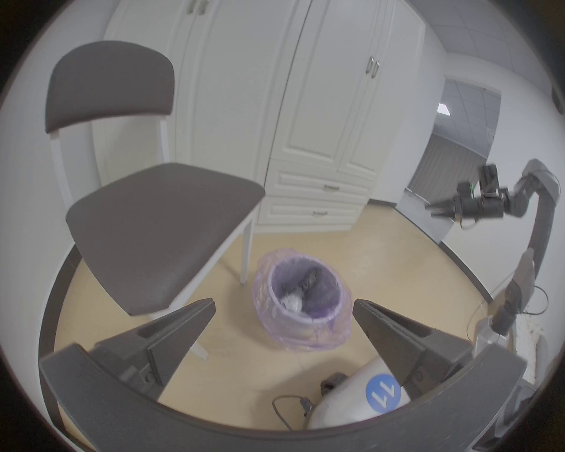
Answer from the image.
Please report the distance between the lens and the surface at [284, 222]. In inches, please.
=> approximately 36.2 inches
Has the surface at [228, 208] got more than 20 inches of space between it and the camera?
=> no
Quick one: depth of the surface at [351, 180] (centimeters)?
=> approximately 87.6 centimeters
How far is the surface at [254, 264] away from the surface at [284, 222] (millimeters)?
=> approximately 323 millimeters
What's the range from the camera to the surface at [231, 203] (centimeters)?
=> approximately 28.7 centimeters
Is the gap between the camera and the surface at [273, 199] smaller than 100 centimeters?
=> yes
